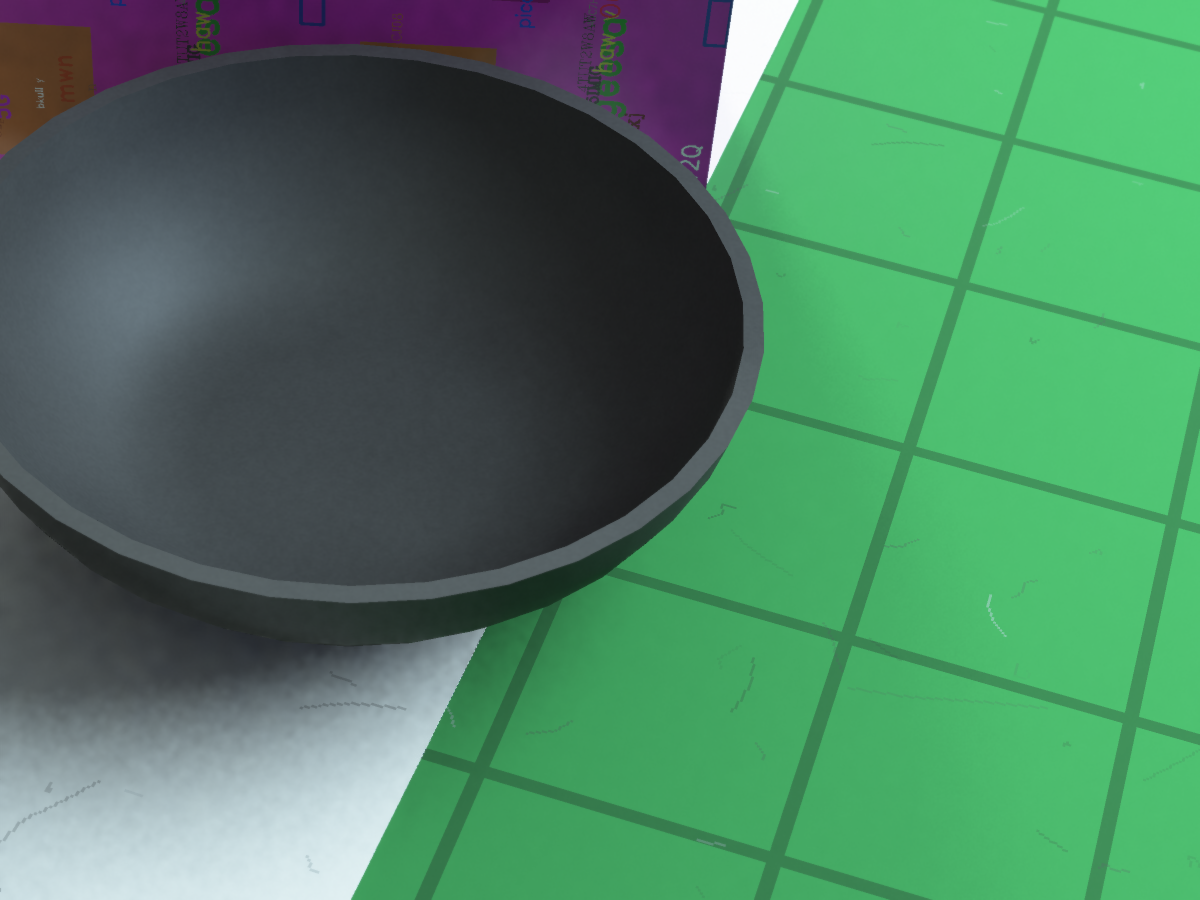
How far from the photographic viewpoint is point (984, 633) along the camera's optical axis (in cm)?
40.3

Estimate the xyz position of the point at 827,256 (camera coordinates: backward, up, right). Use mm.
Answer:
(-462, 33, 39)

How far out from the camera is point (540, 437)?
418mm

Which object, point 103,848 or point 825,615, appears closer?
point 103,848

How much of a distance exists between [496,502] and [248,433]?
0.132ft

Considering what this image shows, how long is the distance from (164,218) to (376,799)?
110mm

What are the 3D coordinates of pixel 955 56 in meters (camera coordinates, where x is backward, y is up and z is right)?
(-0.507, 0.074, 0.067)

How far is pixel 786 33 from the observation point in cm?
50.7

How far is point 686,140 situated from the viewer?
45.7 centimetres

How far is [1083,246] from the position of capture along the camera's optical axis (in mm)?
470

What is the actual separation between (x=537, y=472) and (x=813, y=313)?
0.065 metres

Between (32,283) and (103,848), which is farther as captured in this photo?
(32,283)

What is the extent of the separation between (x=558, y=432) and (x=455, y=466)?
18 millimetres

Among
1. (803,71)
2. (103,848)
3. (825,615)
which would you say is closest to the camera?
(103,848)

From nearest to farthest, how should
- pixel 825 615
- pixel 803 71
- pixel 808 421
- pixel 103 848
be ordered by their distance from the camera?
pixel 103 848
pixel 825 615
pixel 808 421
pixel 803 71

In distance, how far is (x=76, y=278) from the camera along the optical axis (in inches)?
16.38

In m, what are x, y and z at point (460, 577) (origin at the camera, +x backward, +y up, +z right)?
(-0.353, -0.017, -0.018)

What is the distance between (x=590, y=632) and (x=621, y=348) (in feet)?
0.164

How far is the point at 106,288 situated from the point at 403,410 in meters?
0.050

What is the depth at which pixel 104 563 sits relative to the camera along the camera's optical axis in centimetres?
35.7

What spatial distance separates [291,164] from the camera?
0.436 meters

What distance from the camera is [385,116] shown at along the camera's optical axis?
436 mm
